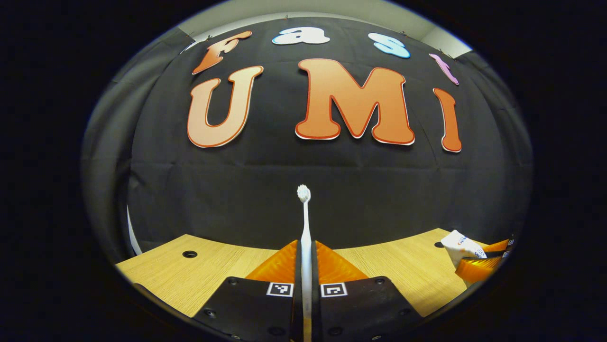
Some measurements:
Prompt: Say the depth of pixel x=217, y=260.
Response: Somewhere near 0.359 metres.

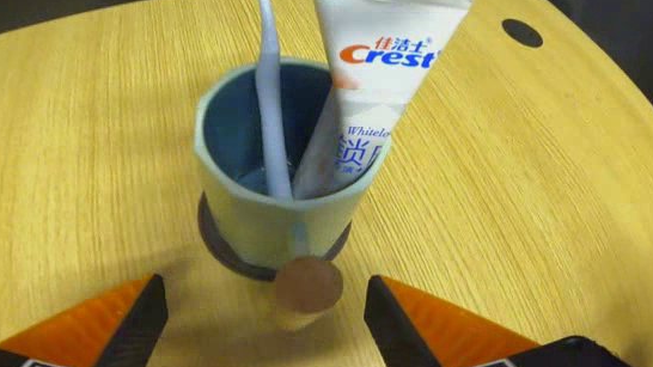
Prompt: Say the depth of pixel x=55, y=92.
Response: Somewhere near 0.287 metres.

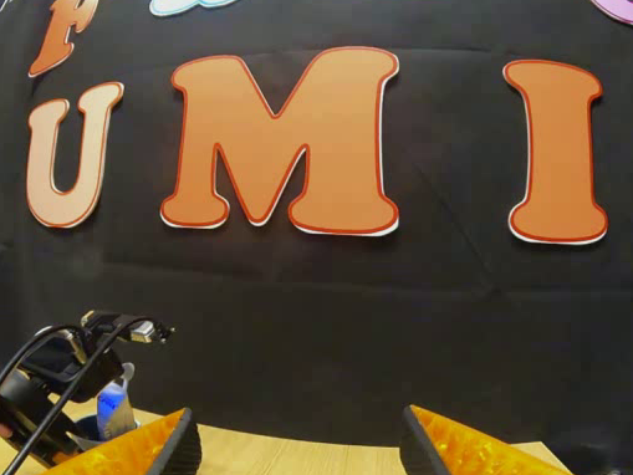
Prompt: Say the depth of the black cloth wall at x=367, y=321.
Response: Somewhere near 0.508 metres.

